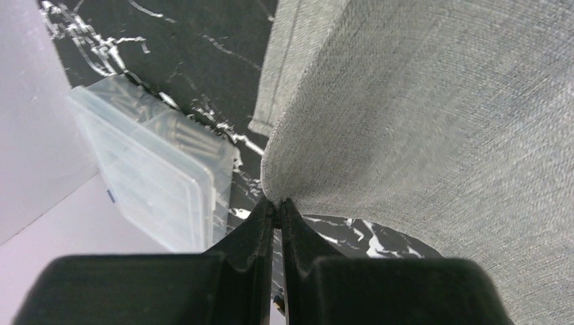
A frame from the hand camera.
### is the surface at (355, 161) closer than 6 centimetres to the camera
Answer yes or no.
No.

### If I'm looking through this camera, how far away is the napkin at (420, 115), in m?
0.130 metres.

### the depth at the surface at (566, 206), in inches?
4.8 inches.

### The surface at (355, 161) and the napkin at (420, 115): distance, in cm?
4.0 centimetres.

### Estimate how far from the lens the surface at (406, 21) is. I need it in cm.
10.7 centimetres.

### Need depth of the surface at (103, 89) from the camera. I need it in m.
0.226 metres.

